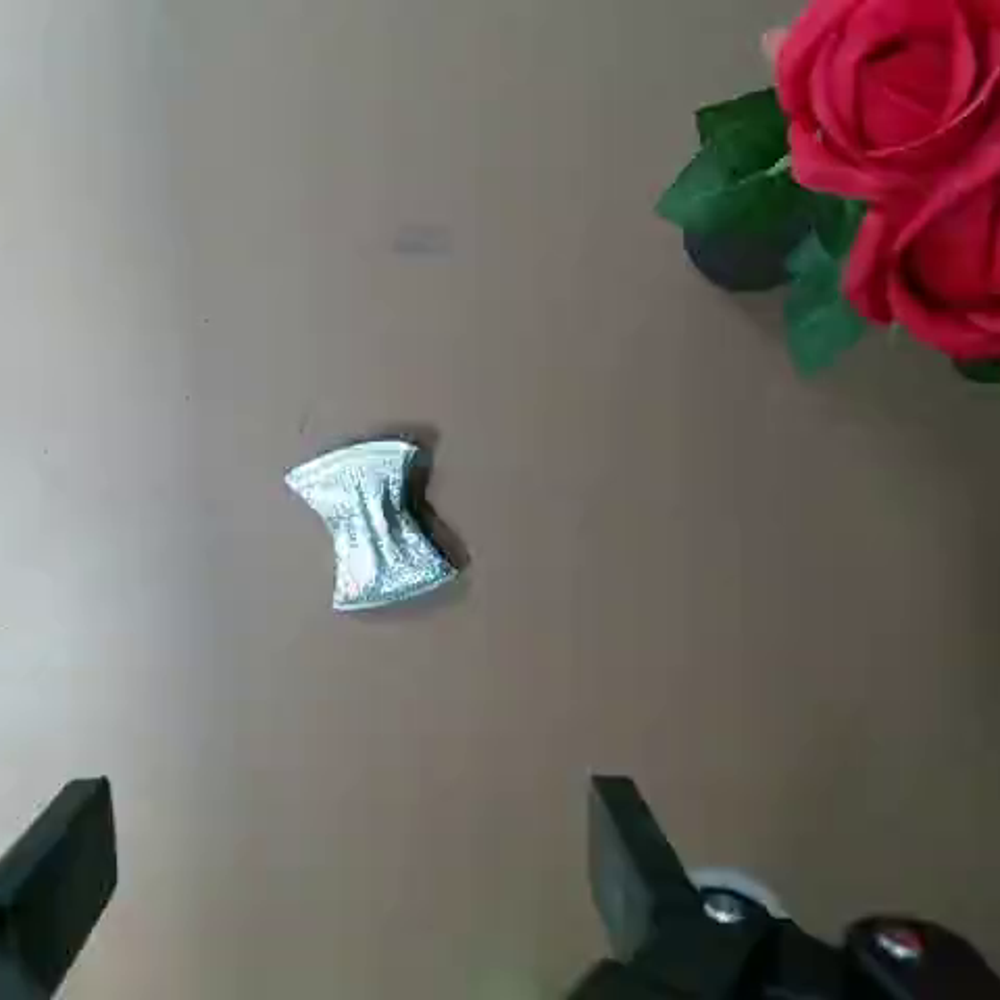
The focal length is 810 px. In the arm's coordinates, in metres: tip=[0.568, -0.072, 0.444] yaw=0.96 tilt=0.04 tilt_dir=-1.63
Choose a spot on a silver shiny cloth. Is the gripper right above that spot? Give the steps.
Silver shiny cloth: at (388, 563)
Where the gripper would land: (415, 495)
Gap right in the picture ≈ -0.019 m
Gap up in the picture ≈ -0.048 m
Picture right, in the arm's axes = (cos(yaw), sin(yaw)) = (cos(0.96), sin(0.96)) = (0.574, 0.819)
Picture up, in the arm's axes = (-sin(yaw), cos(yaw)) = (-0.819, 0.574)
Move = gap right × picture right + gap up × picture up = -0.019 × (0.574, 0.819) + (-0.048) × (-0.819, 0.574) = (0.028, -0.043) m
Target = tip + move = (0.568, -0.072) + (0.028, -0.043) = (0.596, -0.115) m
Length of the move = √(0.028² + (-0.043)²) = 0.051 m
Lined up (within 0.02 m)? 0.051 ≥ 0.02, so no
